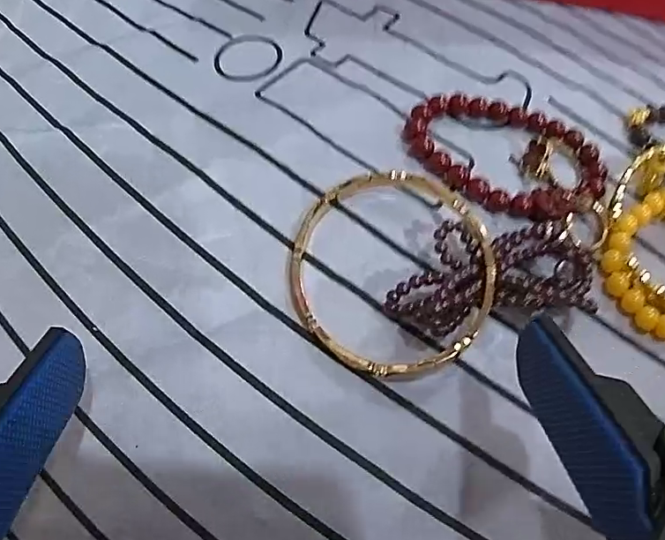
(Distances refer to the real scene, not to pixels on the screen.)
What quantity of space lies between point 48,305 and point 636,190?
19.5 centimetres

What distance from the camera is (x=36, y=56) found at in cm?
18.2

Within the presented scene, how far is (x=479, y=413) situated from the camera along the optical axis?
0.437 feet

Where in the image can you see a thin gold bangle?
(393, 273)

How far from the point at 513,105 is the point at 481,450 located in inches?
4.89

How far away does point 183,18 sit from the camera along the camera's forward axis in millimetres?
199

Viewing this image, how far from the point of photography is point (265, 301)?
5.67 inches

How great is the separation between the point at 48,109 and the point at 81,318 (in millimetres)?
85

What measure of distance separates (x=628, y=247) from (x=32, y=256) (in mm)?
181

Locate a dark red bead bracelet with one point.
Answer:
(499, 157)

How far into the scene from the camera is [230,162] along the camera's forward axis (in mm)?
165

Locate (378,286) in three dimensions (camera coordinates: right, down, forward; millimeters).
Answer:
(13, 5, 149)

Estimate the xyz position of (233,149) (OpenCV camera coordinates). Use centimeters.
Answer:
(-3.1, -3.8, 16.7)

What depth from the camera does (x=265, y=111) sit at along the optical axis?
0.18m

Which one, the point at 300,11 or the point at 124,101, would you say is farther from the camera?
the point at 300,11

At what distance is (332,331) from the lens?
0.465 feet

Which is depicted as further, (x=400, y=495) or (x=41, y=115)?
(x=41, y=115)

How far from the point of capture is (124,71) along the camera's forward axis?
0.18m

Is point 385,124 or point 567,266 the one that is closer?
point 567,266
